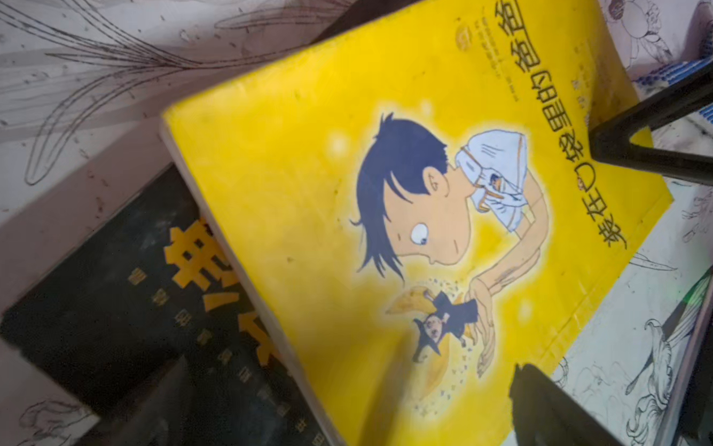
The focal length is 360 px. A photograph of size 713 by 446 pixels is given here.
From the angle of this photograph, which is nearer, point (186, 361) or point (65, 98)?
point (186, 361)

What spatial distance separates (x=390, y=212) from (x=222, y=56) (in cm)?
9.2

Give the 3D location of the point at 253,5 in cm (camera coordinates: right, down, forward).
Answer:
(-4.4, -8.7, 14.3)

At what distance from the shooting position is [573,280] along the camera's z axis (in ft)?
0.53

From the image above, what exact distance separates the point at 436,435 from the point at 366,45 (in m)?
0.12

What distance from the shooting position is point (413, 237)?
11.6cm

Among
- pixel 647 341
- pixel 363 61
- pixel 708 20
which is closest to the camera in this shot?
pixel 363 61

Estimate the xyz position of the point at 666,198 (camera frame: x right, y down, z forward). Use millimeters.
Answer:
(175, -14, 208)

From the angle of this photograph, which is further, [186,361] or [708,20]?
[708,20]

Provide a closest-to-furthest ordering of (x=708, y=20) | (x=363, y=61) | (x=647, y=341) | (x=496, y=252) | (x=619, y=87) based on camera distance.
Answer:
(x=363, y=61)
(x=496, y=252)
(x=619, y=87)
(x=647, y=341)
(x=708, y=20)

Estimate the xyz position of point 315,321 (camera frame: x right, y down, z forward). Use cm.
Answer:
(-1.1, 2.4, 9.9)

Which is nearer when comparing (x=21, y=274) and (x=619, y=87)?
(x=21, y=274)

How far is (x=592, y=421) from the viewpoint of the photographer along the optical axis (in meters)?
0.08

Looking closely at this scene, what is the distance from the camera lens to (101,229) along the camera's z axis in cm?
9.0

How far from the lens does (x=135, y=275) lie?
95mm

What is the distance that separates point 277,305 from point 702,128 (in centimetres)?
35.4

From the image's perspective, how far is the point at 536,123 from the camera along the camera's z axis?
150mm

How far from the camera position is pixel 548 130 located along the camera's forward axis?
0.15m

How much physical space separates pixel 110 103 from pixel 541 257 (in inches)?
6.80

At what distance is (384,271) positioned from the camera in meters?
0.11

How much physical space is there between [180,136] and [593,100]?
0.19m

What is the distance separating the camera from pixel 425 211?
119mm

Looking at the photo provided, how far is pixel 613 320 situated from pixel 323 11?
0.801 feet
